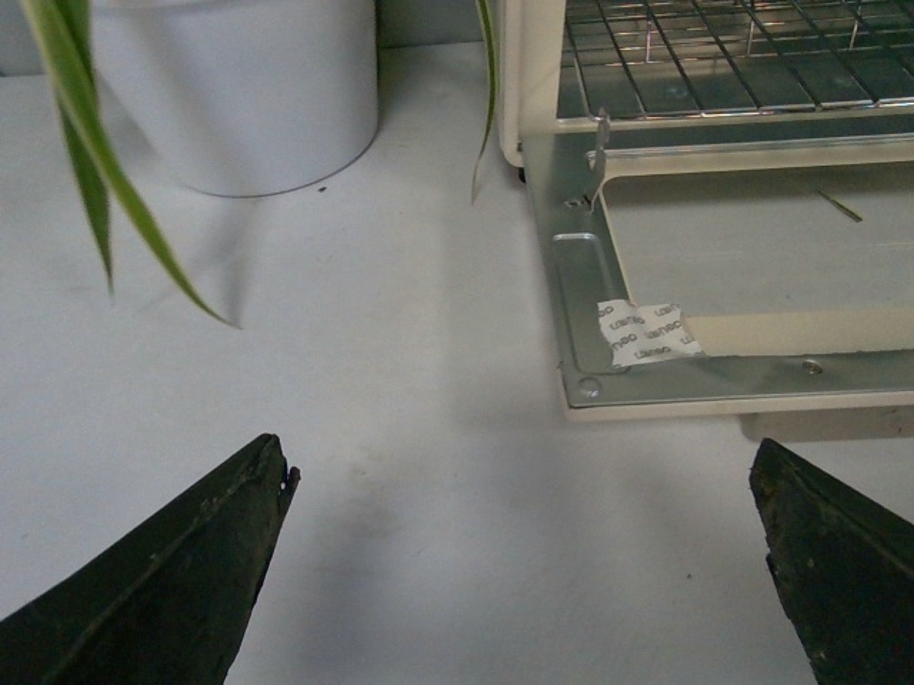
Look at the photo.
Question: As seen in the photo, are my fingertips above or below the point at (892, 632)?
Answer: Above.

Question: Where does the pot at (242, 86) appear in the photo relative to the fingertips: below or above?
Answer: Above.

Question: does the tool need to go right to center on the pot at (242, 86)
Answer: No.

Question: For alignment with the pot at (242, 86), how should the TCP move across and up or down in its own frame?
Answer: Left: 11.2 centimetres / up: 4.4 centimetres.

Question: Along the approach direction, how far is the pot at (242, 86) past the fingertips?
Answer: Approx. 22.4 centimetres.

